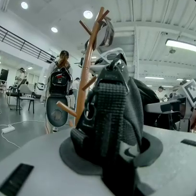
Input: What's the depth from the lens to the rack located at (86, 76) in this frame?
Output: 29.2 centimeters
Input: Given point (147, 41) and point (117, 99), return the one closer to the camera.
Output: Point (117, 99)
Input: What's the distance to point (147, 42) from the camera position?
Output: 153.1 centimeters
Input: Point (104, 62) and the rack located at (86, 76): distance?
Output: 52.5 centimeters
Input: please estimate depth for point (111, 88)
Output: 6.2 centimeters
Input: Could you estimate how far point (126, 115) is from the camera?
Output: 6.6 centimeters
